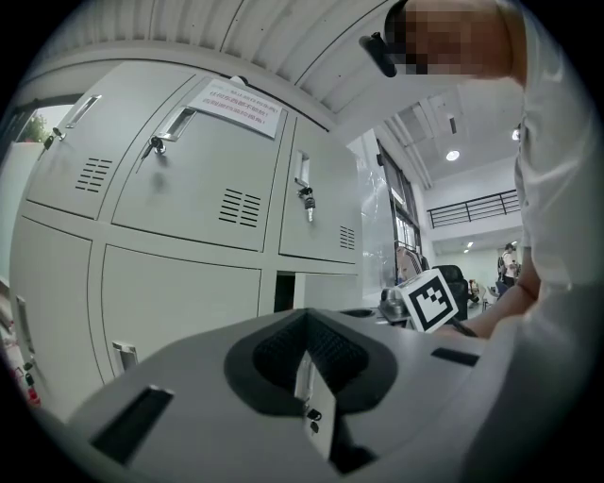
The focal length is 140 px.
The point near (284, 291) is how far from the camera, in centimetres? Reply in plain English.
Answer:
Looks like 27.9 centimetres.
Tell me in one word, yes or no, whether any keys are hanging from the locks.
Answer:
Yes
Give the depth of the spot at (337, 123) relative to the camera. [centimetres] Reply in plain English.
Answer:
Close to 110.8 centimetres.
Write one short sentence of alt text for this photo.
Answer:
A gripper holds a small flat item in front of grey metal lockers while a person in white stands at the right.
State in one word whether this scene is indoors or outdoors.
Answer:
Indoors
